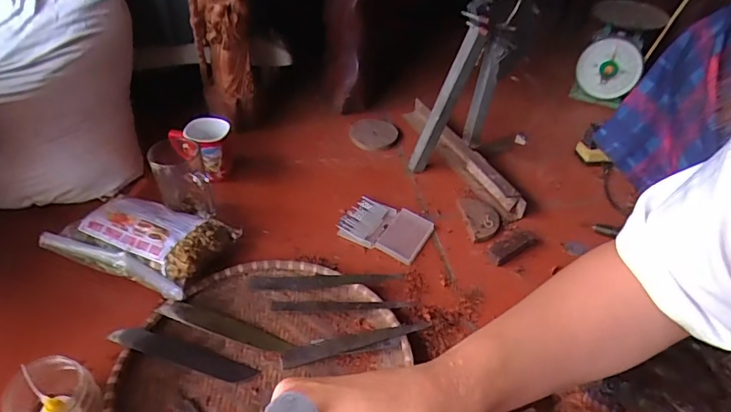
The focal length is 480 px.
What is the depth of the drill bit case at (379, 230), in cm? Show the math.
Edge pixels: (345, 211), (424, 244)
Physical size ≈ 13.8 cm
Size in pixels = √((424 - 345)² + (244 - 211)²) = 86 px
Depth = focal length · physical size / size in pixels = 480 · 13.8 / 86 = 77.0 cm
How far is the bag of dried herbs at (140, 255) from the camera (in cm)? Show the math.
Edge pixels: (39, 245), (241, 231)
Physical size ≈ 29.2 cm
Size in pixels = √((241 - 39)² + (245 - 231)²) = 202 px
Depth = focal length · physical size / size in pixels = 480 · 29.2 / 202 = 69.4 cm
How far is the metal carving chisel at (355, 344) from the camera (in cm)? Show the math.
Edge pixels: (281, 364), (430, 323)
Physical size ≈ 19.3 cm
Size in pixels = √((430 - 281)² + (364 - 323)²) = 155 px
Depth = focal length · physical size / size in pixels = 480 · 19.3 / 155 = 59.8 cm
